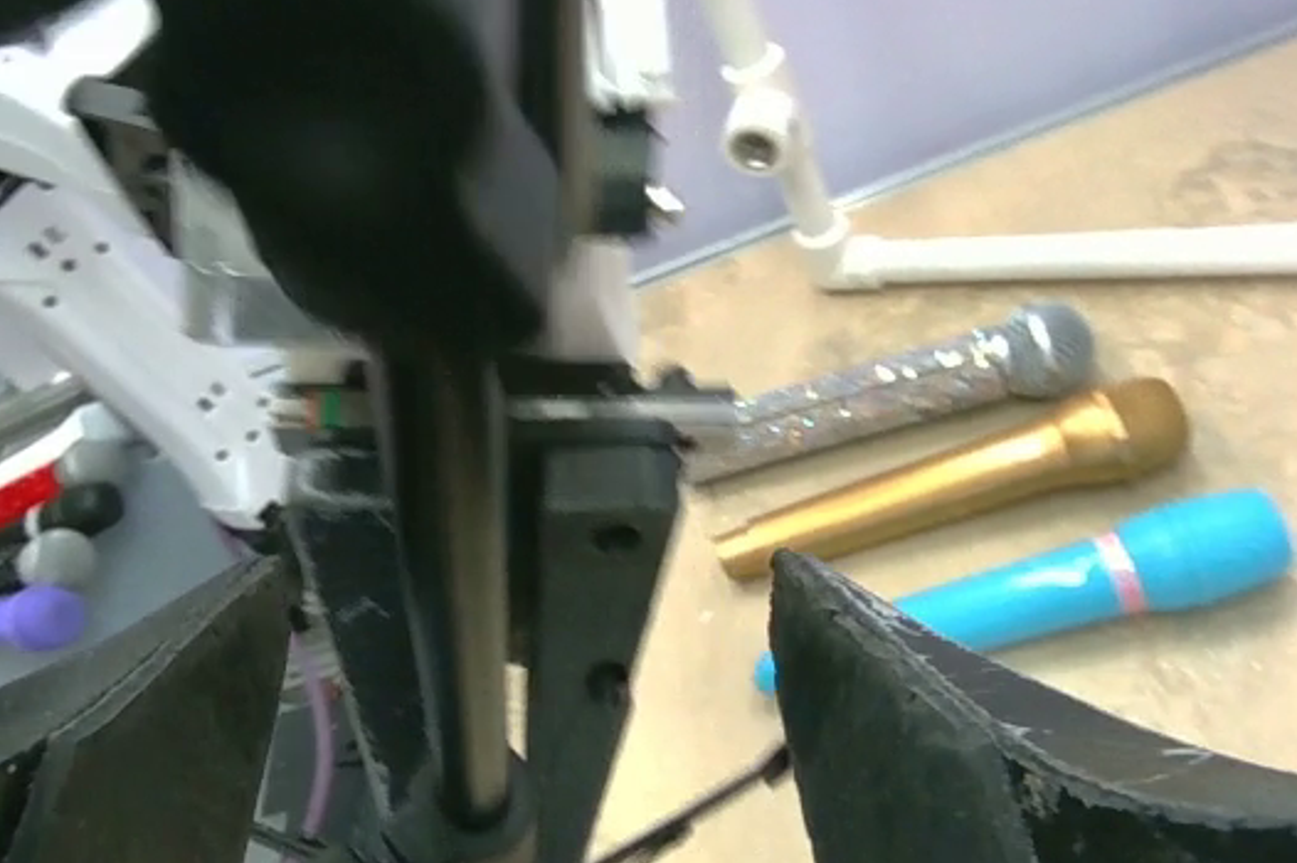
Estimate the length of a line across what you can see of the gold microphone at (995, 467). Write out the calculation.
Actual size ~ 23.3 cm
Opposite edges: (716, 545), (1184, 415)
Size in the image = sqrt((1184 - 716)**2 + (545 - 415)**2) = 486 px
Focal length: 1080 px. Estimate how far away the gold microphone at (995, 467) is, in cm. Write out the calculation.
Depth = focal length * actual size / size in the image = 1080 * 23.3 / 486 = 51.8 cm
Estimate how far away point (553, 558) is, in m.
0.17
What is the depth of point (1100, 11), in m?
0.72
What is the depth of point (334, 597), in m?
0.18
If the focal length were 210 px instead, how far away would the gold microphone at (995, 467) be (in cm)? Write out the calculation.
Depth = focal length * actual size / size in the image = 210 * 23.3 / 486 = 10.1 cm
